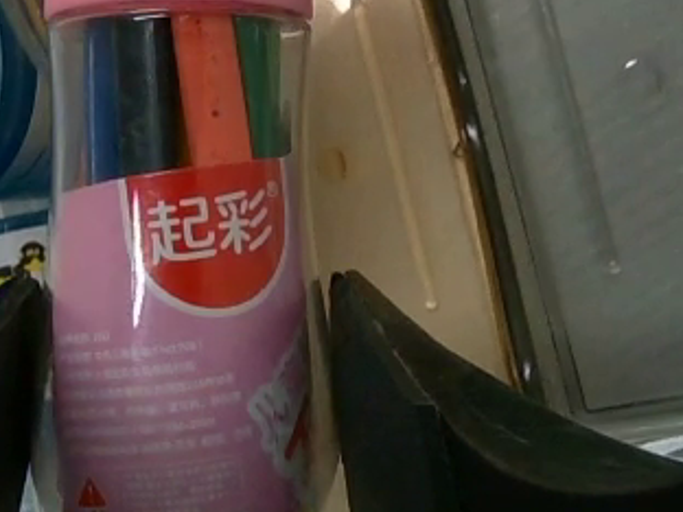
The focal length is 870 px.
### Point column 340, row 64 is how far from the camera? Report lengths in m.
0.213 m

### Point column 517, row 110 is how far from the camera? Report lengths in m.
0.206 m

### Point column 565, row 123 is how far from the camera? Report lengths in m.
0.204 m

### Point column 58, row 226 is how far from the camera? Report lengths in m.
0.122 m

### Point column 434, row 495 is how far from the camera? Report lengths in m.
0.083 m

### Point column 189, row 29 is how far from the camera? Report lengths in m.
0.112 m

